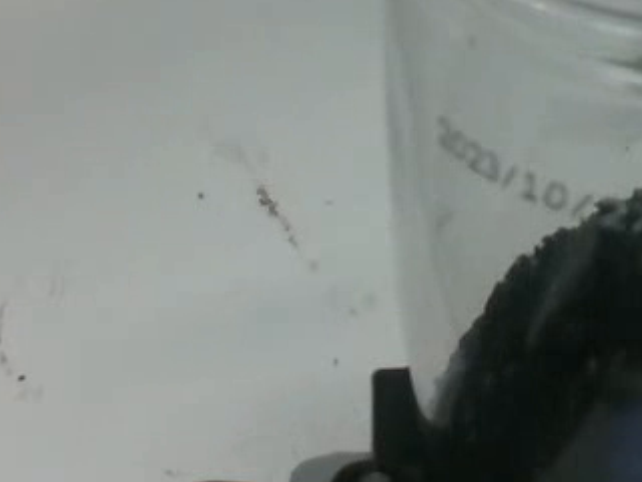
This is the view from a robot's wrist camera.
Query: So how far away from us is the point at x=301, y=97 in this picture (m)? Answer in JSON.
Result: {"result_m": 0.527}
Query: What's the camera depth reading for the point at x=197, y=258 (m)? Answer in JSON.
Result: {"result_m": 0.483}
Query: I want to know how far the point at x=317, y=272 is from the point at x=301, y=97. (Unit: m) Answer in JSON.
Result: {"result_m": 0.102}
Query: How far away from the viewer does the point at x=317, y=272 sit (m)? Answer in JSON.
Result: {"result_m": 0.458}
Query: Could you estimate how far the point at x=161, y=480 is from the camera (m)? Answer in JSON.
Result: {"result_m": 0.418}
Query: i need the depth for the point at x=125, y=390
(Unit: m) Answer in JSON.
Result: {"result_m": 0.450}
Query: Find the real distance, not the image one, between the point at x=125, y=390 and the point at x=330, y=157. (Unit: m) Answer in JSON.
Result: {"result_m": 0.125}
